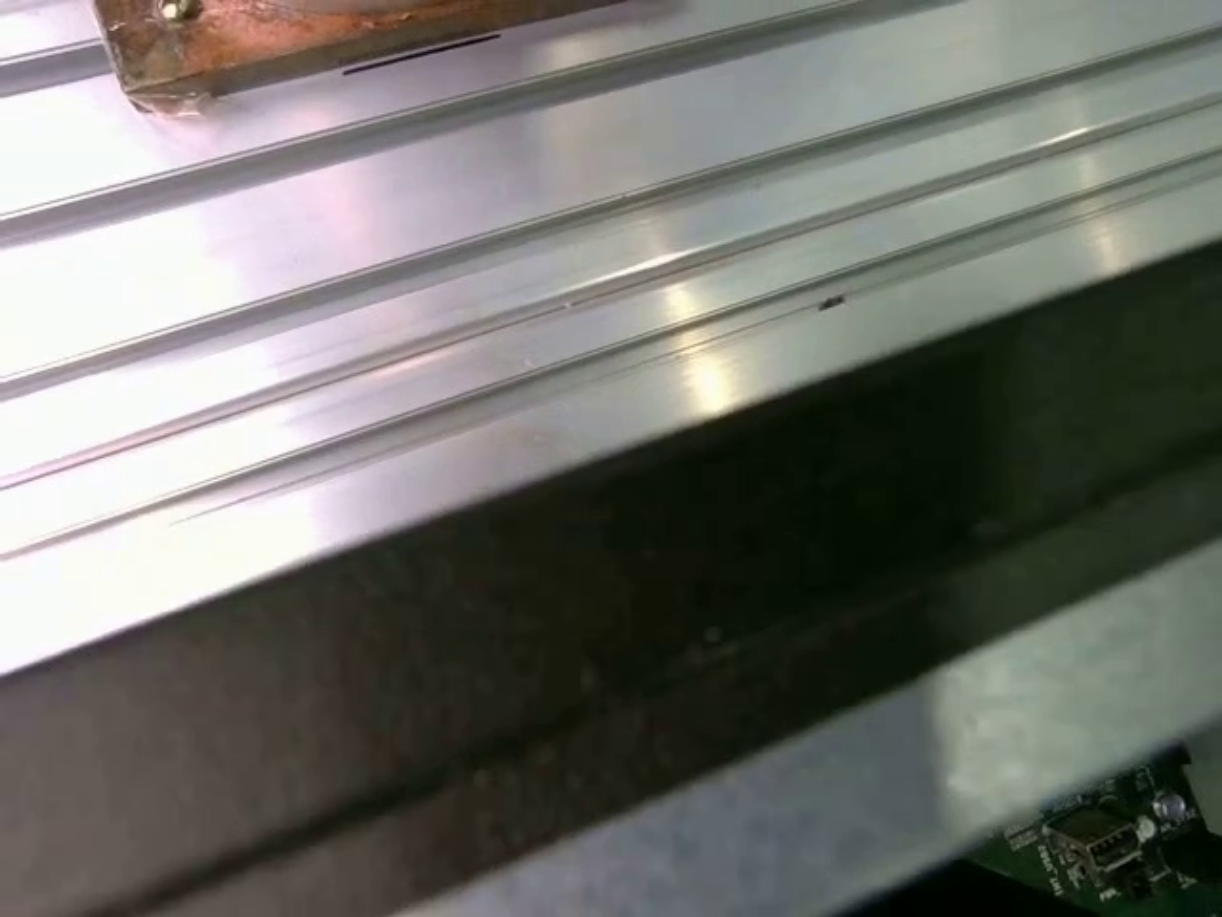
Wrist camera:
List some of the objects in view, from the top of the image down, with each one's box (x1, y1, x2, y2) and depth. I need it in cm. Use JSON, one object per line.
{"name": "copper metal plate", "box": [95, 0, 619, 109], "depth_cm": 18.9}
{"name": "green circuit board", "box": [972, 755, 1222, 917], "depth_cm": 17.2}

